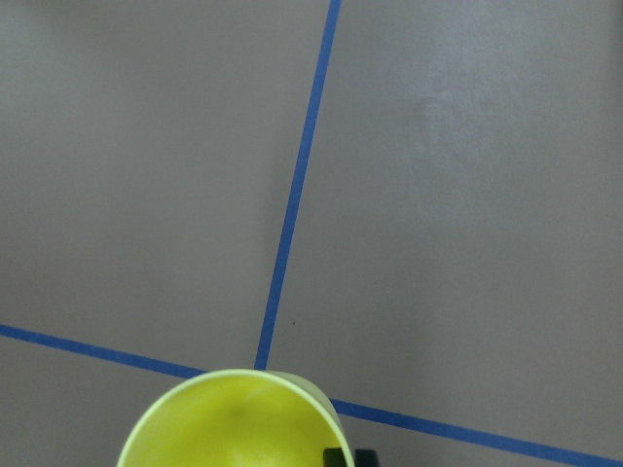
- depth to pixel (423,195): 36.9 cm.
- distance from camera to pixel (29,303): 41.2 cm.
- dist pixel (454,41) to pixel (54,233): 40.1 cm.
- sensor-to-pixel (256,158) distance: 39.8 cm.
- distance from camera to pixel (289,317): 37.1 cm.
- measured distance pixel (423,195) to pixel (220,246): 17.8 cm.
